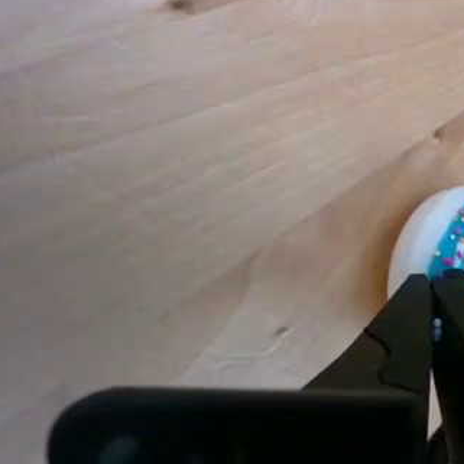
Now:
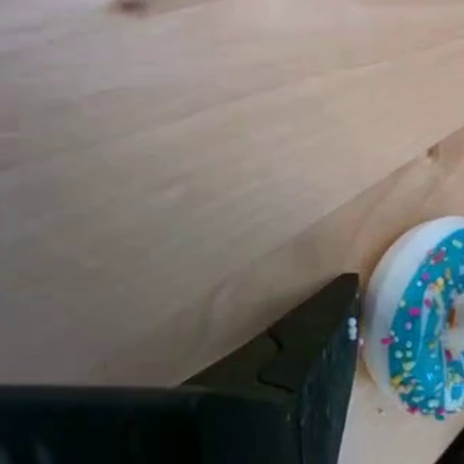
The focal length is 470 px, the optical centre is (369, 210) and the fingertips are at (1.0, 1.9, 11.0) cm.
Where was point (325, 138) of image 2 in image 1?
[344, 121]
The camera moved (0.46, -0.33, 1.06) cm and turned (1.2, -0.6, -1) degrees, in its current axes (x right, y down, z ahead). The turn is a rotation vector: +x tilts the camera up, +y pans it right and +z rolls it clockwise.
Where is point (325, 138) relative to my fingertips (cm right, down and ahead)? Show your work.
In image 1: (344, 121)
Lens distortion: small
Corrected for the turn = (344, 121) rotated by (-1.2, 0.6, 1) degrees = (350, 131)
Shift in x = 350 - 325 = 25 px
Pixels from centre = 350 - 369 = -19 px
Depth = (focal length * move right - pixels from centre * move ahead) / shift = (470 * 0.46 - (-19) * 1.06) / 25 = (216.2 - (-20.14)) / 25 = 236.34 / 25 = 9.5 cm
Right of the camera = (x - centre x) * depth / focal length = (325 - 369) * 9.5 / 470 = -0.9 cm
Down from the camera = (y - centre y) * depth / focal length = (138 - 210) * 9.5 / 470 = -1.5 cm
Offset = (right, down, depth) - fingertips = (-0.9, -1.5, 9.5) - (1.0, 1.9, 11.0) = (-1.9, -3.4, -1.5) cm
Between the fingers? no
